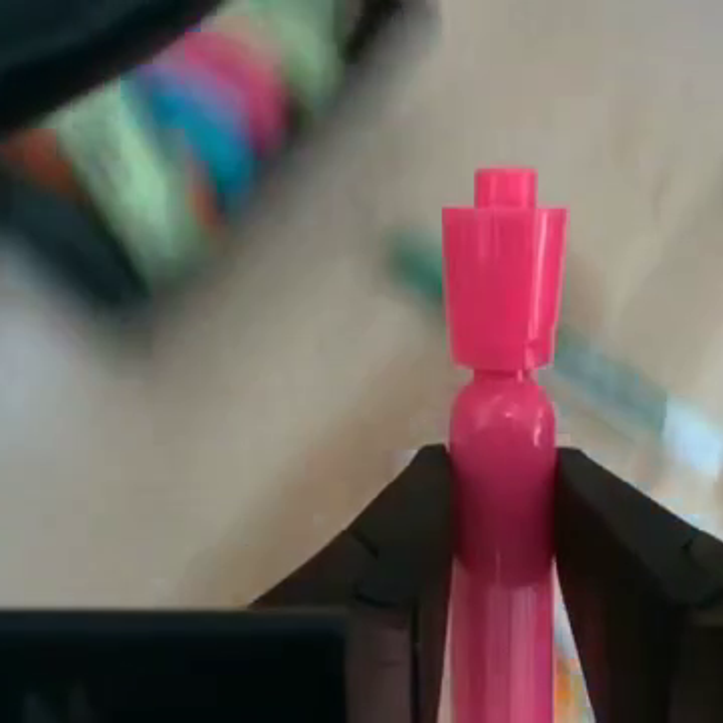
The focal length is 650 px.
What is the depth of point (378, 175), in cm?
19.4
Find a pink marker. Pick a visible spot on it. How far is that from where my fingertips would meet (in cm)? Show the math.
Where the fingertips would meet: pixel (506, 481), depth: about 11.0 cm
Pink marker: pixel (507, 231), depth: about 8.8 cm
Forward = object depth - fingertip depth = 8.8 - 11.0 = -2.2 cm
Right of the fingertips: about -0.2 cm
Down from the fingertips: about -3.7 cm
Total distance = sqrt(forward^2 + right^2 + down^2) = sqrt((-2.2)^2 + (-0.2)^2 + (-3.7)^2) = 4.3 cm
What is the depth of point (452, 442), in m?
0.096
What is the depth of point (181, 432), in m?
0.166
